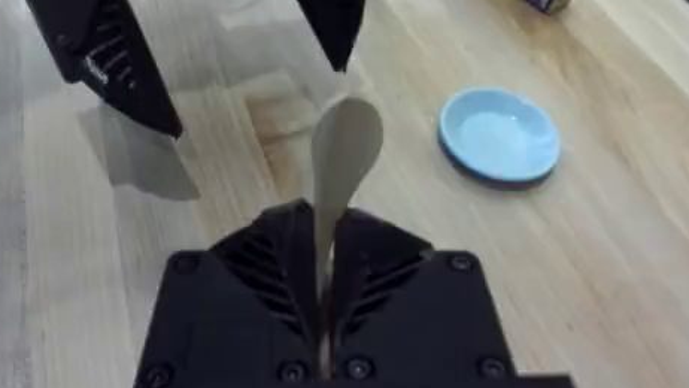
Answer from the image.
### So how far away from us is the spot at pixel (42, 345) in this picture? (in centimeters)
25.5 centimeters

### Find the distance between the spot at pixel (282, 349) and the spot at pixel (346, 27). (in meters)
0.225 meters

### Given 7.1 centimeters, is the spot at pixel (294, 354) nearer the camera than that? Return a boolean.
false

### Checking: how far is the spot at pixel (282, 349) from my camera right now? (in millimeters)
118 millimeters

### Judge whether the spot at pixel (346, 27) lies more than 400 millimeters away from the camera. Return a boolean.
false

